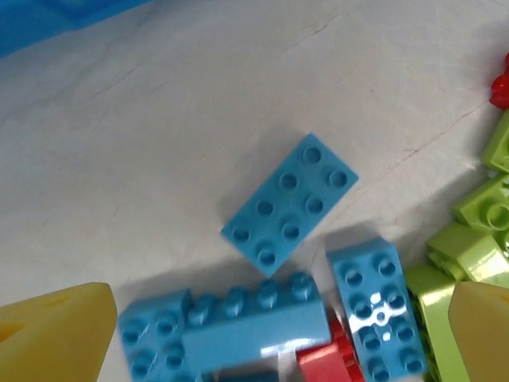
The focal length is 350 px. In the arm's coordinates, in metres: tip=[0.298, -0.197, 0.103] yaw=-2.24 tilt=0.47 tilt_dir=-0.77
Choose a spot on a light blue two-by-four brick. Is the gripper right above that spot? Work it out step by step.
Light blue two-by-four brick: pixel (289, 205)
Where the gripper would land: (273, 246)
Offset right in the picture ≈ 0.007 m
Offset up in the picture ≈ 0.018 m
Picture right, in the arm's axes = (cos(yaw), sin(yaw)) = (cos(-2.24), sin(-2.24)) = (-0.620, -0.784)
Picture up, in the arm's axes = (-sin(yaw), cos(yaw)) = (0.784, -0.620)
Move = offset right × picture right + offset up × picture up = 0.007 × (-0.620, -0.784) + 0.018 × (0.784, -0.620) = (0.010, -0.017) m
Goal = tip + move = (0.298, -0.197) + (0.010, -0.017) = (0.308, -0.214) m
Distance to move = √(0.010² + (-0.017)²) = 0.01972 m
Lined up (within 0.02 m)? 0.01972 < 0.02, so yes
